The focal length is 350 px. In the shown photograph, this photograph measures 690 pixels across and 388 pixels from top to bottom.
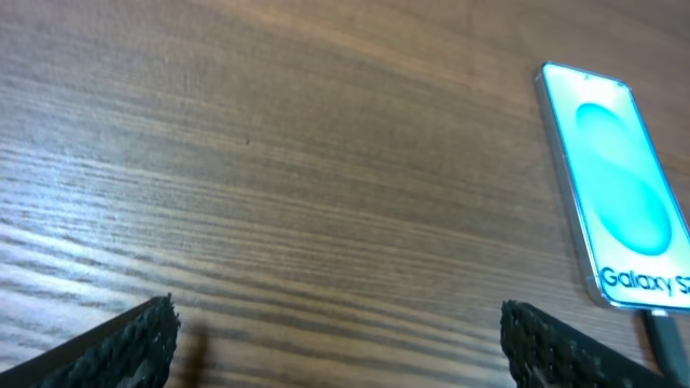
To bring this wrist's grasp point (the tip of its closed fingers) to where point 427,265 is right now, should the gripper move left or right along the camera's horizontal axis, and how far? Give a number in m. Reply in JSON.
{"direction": "right", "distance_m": 0.035}

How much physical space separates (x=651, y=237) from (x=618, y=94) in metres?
0.100

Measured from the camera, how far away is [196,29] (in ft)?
0.528

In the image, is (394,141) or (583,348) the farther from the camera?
(394,141)

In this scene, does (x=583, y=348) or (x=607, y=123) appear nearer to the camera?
(x=583, y=348)

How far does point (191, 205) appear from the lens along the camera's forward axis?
0.128 metres

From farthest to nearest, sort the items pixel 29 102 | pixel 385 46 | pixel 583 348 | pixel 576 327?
pixel 385 46, pixel 576 327, pixel 29 102, pixel 583 348

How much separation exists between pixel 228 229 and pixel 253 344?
0.041 m

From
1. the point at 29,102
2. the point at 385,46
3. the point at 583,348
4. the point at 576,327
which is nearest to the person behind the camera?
the point at 583,348

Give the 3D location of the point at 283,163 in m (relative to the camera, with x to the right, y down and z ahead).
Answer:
(-0.026, -0.013, 0.145)

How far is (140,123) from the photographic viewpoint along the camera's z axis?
13.5 cm

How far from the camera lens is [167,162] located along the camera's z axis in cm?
13.2

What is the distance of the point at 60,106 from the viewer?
5.09 inches

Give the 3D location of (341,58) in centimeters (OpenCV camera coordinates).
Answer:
(-0.2, -7.0, 17.9)

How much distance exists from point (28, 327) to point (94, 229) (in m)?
0.032

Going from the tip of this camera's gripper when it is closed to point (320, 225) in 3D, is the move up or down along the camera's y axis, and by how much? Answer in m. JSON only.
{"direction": "up", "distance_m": 0.022}

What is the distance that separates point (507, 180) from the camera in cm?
17.6

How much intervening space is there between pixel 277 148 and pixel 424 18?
135mm

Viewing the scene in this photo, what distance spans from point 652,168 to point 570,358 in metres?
0.192

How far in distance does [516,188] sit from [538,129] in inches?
1.89

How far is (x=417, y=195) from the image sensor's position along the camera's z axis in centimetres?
15.7

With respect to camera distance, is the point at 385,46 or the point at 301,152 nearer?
the point at 301,152

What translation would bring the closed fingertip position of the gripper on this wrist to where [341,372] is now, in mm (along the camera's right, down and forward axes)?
(-1, 27, 24)

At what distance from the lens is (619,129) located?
8.17 inches

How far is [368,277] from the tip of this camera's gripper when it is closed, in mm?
41

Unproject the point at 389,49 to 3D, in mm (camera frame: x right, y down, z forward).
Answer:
(24, -81, 193)

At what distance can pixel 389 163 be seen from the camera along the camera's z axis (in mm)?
160
